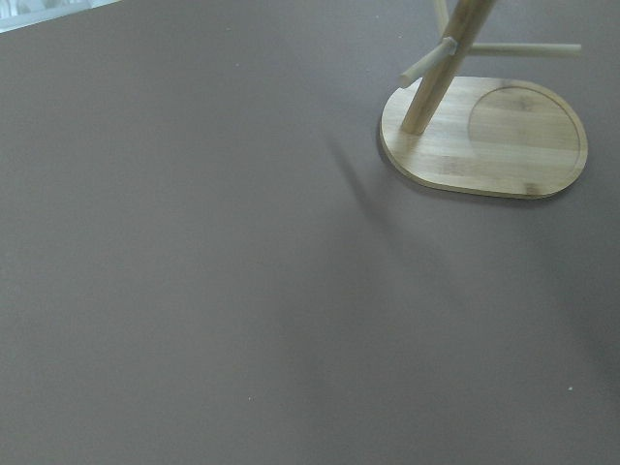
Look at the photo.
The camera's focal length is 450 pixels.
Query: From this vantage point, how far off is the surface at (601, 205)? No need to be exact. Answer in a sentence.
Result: The surface at (601, 205) sits about 0.46 metres away.
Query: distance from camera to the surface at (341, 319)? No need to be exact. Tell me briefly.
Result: 0.41 metres or so.
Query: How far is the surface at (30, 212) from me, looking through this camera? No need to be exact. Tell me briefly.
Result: Estimated at 0.42 metres.
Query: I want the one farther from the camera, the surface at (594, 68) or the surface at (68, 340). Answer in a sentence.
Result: The surface at (594, 68) is further.
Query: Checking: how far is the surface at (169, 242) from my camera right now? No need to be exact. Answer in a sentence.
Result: I'd estimate 0.42 metres.
